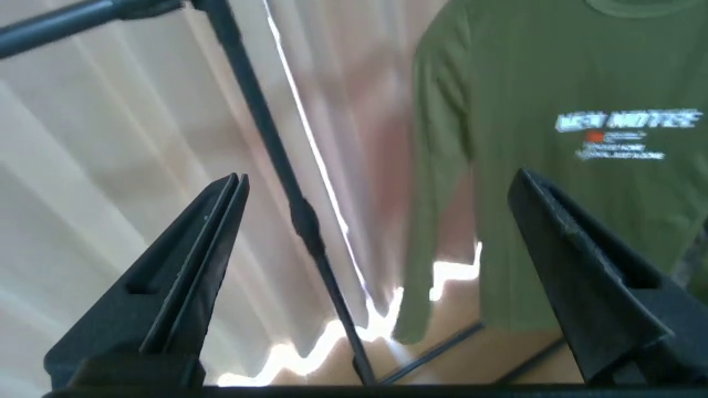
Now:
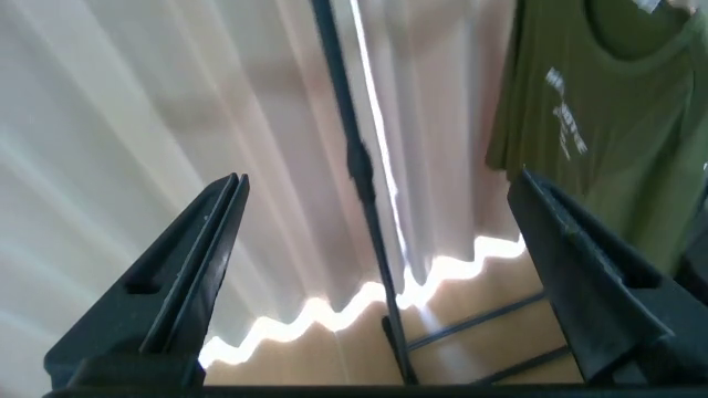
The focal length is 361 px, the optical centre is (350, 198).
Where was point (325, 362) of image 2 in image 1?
out of view
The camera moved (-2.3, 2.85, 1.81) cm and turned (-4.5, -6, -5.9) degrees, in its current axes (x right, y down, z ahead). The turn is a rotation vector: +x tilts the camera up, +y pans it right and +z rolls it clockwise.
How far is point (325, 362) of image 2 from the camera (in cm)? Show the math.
In image 1: out of view, so can't triangulate
Depth ≈ 100.6 cm
